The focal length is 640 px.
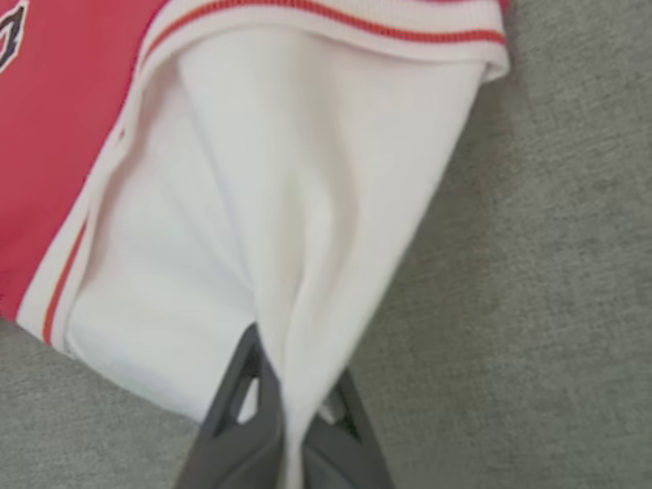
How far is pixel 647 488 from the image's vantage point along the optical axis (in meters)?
0.112

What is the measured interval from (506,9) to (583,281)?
0.057 m

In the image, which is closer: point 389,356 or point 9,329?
point 389,356

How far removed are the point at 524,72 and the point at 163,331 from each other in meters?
0.093

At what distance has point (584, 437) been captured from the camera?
0.117 meters

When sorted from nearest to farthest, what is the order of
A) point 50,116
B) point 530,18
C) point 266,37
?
1. point 266,37
2. point 530,18
3. point 50,116

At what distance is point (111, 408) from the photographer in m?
0.169

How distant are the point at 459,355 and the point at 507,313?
13 mm

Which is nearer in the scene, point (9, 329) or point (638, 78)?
point (638, 78)

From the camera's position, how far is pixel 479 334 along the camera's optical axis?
0.127 meters

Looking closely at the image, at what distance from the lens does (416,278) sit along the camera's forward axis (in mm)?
133

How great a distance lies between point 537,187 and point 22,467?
163mm

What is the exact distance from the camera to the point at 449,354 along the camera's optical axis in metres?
0.129

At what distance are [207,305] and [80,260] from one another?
0.035 metres

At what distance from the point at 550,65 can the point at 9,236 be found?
14.4 centimetres

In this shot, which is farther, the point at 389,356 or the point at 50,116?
the point at 50,116

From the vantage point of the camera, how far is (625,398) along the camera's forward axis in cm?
11.5

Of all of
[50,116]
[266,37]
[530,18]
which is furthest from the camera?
[50,116]

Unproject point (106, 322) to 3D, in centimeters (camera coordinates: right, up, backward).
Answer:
(-5.1, -1.8, -14.4)

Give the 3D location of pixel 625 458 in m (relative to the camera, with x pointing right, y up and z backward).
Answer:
(0.052, -0.037, -0.114)

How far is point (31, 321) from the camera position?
0.154m

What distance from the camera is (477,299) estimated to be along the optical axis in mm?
128

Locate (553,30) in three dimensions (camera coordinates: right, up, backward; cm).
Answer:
(4.5, 4.2, -12.8)
